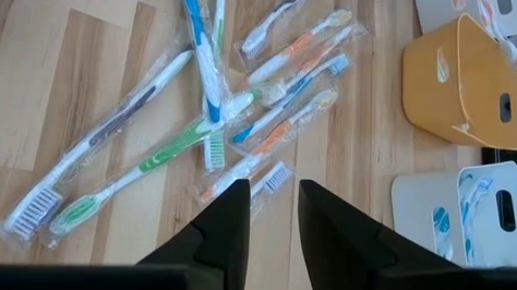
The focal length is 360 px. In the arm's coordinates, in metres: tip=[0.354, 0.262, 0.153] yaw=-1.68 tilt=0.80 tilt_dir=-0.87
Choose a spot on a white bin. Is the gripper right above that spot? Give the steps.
White bin: at (423, 192)
Where the gripper would land: (119, 196)
Offset right in the picture ≈ 0.330 m
Offset up in the picture ≈ 0.007 m
Picture right, in the arm's axes = (cos(yaw), sin(yaw)) = (cos(-1.68), sin(-1.68)) = (-0.109, -0.994)
Picture up, in the arm's axes = (-sin(yaw), cos(yaw)) = (0.994, -0.109)
Move = offset right × picture right + offset up × picture up = 0.330 × (-0.109, -0.994) + 0.007 × (0.994, -0.109) = (-0.029, -0.329) m
New position = tip + move = (0.354, 0.262) + (-0.029, -0.329) = (0.325, -0.067) m
Distance to move = √((-0.029)² + (-0.329)²) = 0.330 m
Lined up (within 0.02 m)? 0.330 ≥ 0.02, so no
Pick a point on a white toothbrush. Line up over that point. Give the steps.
White toothbrush: at (201, 37)
Where the gripper would land: (119, 196)
Offset right in the picture ≈ 0.048 m
Offset up in the picture ≈ 0.122 m
Picture right, in the arm's axes = (cos(yaw), sin(yaw)) = (cos(-1.68), sin(-1.68)) = (-0.109, -0.994)
Picture up, in the arm's axes = (-sin(yaw), cos(yaw)) = (0.994, -0.109)
Move = offset right × picture right + offset up × picture up = 0.048 × (-0.109, -0.994) + 0.122 × (0.994, -0.109) = (0.116, -0.061) m
New position = tip + move = (0.354, 0.262) + (0.116, -0.061) = (0.470, 0.201) m
Distance to move = √(0.116² + (-0.061)²) = 0.131 m
Already lined up (within 0.02 m)? 0.131 ≥ 0.02, so no
